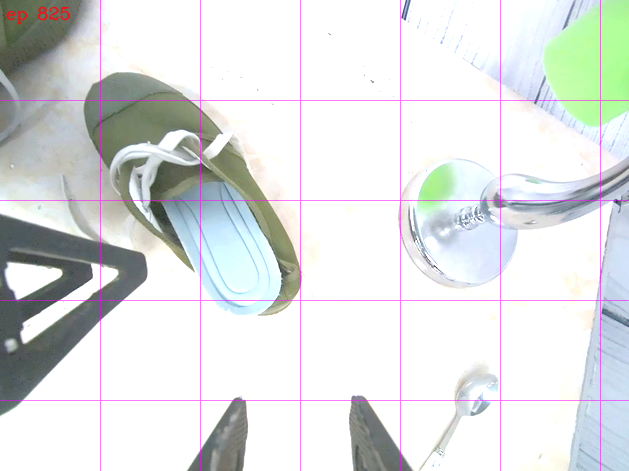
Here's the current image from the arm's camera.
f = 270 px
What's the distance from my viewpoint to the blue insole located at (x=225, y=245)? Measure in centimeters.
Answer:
20.7
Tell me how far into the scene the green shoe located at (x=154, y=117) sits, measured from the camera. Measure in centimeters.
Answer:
22.3
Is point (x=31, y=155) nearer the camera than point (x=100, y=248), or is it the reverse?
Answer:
point (x=100, y=248)
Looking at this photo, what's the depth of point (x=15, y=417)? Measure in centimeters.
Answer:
20.4
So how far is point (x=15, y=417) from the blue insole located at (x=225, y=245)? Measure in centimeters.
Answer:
22.7
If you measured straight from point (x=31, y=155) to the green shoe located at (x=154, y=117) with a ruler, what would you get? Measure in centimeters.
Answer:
14.3
